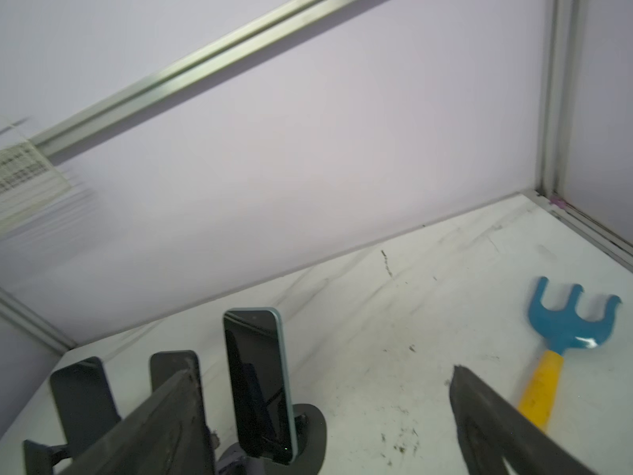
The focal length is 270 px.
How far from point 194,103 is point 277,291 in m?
0.351

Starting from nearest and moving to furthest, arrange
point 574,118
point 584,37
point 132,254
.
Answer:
point 584,37, point 574,118, point 132,254

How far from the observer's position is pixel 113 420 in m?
0.314

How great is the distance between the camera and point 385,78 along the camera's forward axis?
0.415 m

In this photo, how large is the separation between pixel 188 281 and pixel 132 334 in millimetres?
183

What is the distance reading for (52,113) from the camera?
0.422 metres

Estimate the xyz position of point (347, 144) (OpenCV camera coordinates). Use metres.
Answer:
(0.056, -0.154, 0.469)

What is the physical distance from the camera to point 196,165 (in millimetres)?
481

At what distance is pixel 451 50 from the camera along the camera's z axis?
397 mm

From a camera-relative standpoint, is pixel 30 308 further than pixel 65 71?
Yes

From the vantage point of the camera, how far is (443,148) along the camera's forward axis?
0.478 metres

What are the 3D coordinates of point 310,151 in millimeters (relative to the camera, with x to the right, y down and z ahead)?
(-11, -144, 472)

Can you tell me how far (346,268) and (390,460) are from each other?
289 mm

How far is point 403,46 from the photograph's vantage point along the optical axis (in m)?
0.392

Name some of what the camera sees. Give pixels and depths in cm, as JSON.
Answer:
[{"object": "yellow handle", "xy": [542, 388], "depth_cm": 26.3}]

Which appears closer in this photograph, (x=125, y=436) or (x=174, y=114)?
(x=125, y=436)

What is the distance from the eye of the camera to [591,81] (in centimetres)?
37.5

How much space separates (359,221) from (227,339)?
0.348 m
